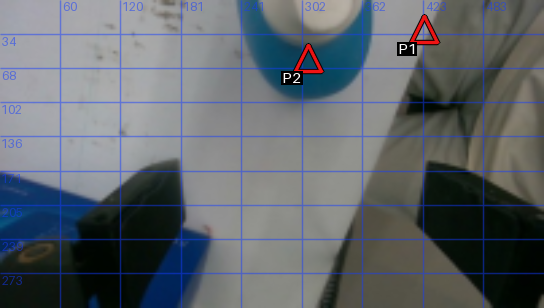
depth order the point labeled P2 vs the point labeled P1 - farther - The point labeled P1
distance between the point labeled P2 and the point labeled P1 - 218 millimetres
